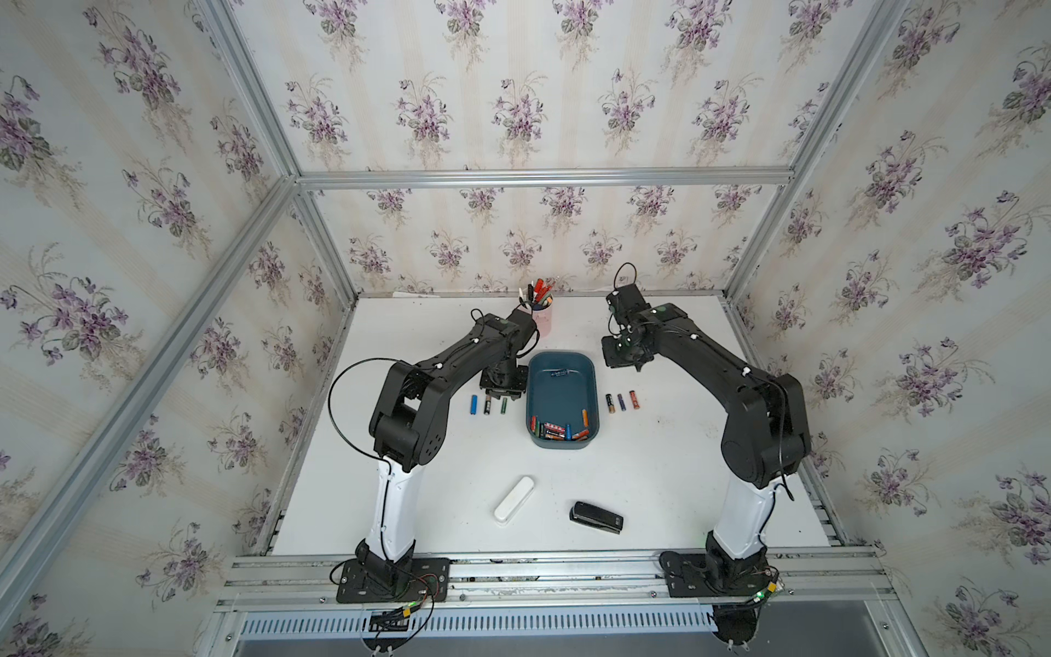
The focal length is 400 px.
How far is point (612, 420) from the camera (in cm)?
96.2
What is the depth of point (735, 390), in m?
0.516
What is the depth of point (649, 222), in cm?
109.9
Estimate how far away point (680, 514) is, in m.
0.841
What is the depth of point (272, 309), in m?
0.912
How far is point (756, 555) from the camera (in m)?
0.642
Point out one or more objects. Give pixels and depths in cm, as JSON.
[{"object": "white rectangular case", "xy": [505, 509], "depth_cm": 79.6}, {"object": "pens in cup", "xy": [538, 297], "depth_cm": 108.6}, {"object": "black stapler", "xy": [581, 512], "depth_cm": 79.1}]
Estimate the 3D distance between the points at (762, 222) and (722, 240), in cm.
10.3
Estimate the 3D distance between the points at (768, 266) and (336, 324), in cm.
126.9
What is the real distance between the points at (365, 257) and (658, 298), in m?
0.887
